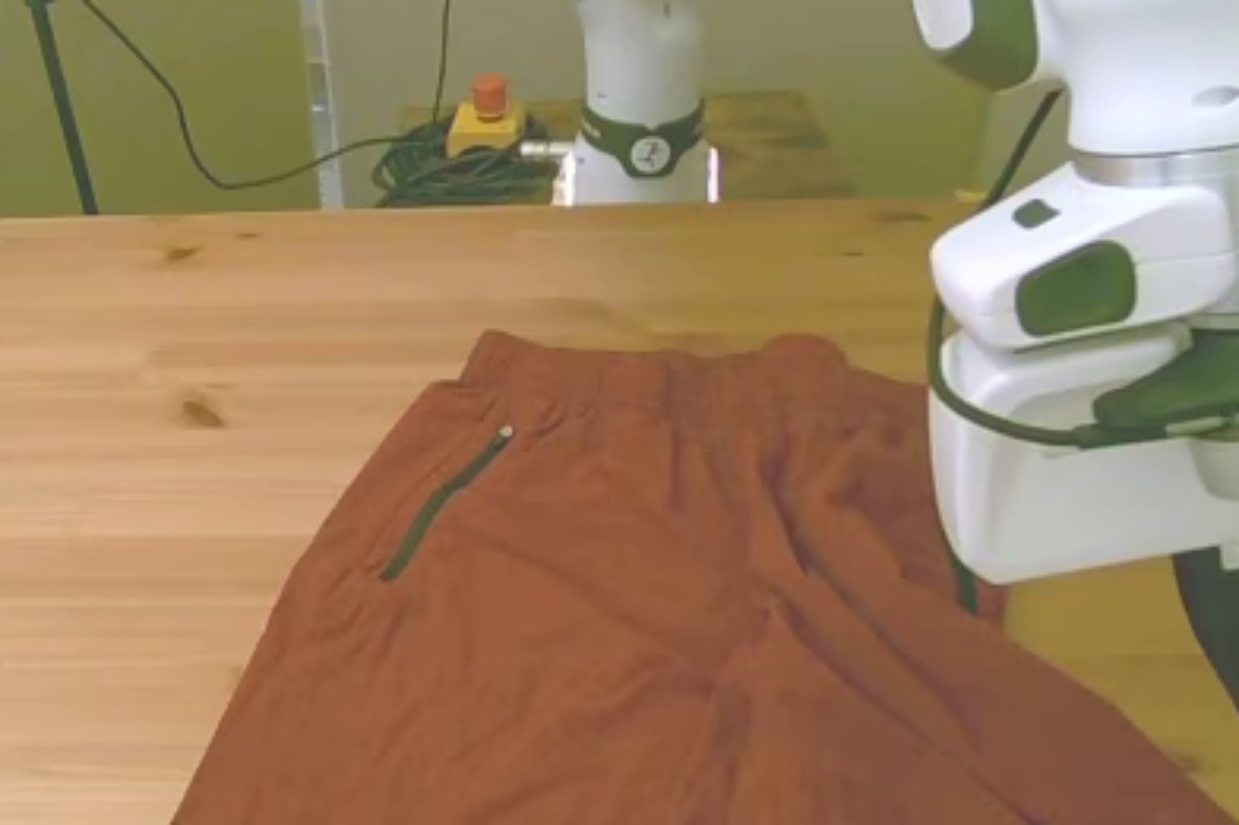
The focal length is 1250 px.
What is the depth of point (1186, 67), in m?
0.32
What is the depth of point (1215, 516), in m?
0.36
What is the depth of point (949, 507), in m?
0.38
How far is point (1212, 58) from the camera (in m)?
0.32
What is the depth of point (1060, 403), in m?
0.37
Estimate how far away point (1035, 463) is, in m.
0.37
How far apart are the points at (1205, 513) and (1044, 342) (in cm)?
7.3
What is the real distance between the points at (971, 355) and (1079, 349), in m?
0.03
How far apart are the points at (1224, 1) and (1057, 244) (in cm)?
7.2
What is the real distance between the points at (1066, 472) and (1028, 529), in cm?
2.1
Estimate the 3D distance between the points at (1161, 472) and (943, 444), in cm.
6.1
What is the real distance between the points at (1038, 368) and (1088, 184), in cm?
5.4
